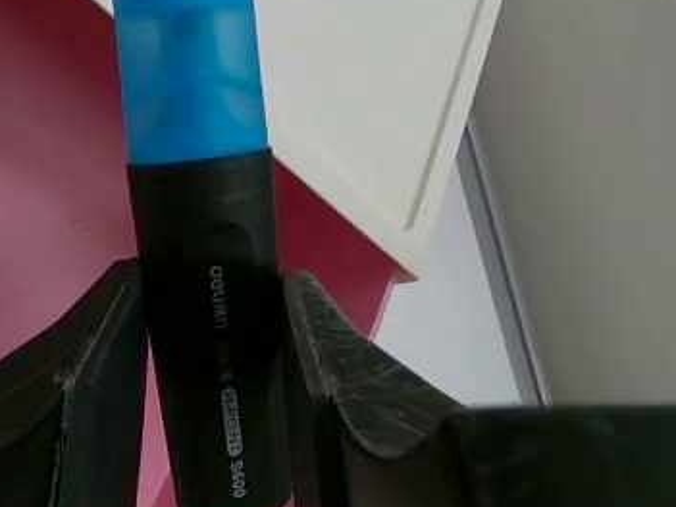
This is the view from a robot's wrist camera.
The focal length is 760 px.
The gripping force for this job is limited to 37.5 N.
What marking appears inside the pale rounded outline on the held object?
The text H-POINT
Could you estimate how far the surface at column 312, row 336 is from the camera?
about 10.5 centimeters
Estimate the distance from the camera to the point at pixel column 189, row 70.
about 12.6 centimeters
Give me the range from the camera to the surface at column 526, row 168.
about 57.5 centimeters
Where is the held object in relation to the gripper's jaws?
It is between the two dark jaws of the gripper.
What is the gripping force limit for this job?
The gripping force limit is 37.5 N.
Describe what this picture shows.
A dark gripper holds a black and blue pen-like object with printed lettering, in front of a pink surface and a white panel, with a grey surface off to the right.
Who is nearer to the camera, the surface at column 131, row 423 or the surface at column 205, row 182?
the surface at column 131, row 423
